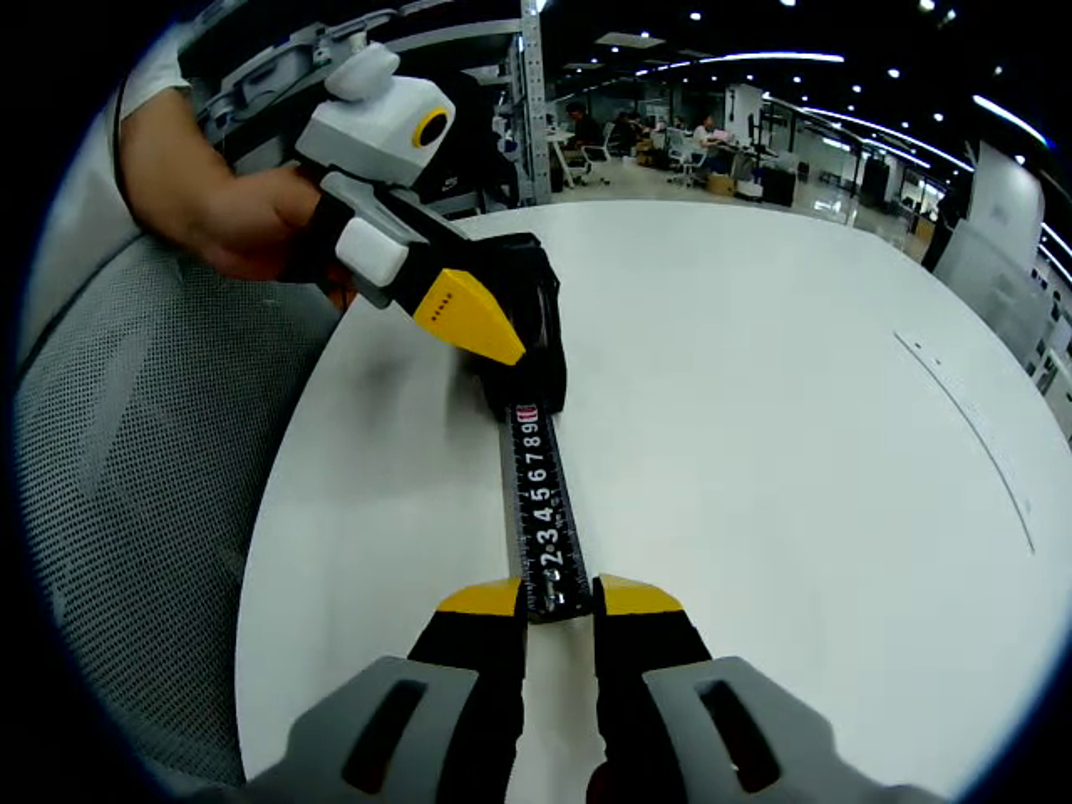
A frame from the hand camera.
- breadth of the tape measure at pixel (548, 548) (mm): 21
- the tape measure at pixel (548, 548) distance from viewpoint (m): 0.123
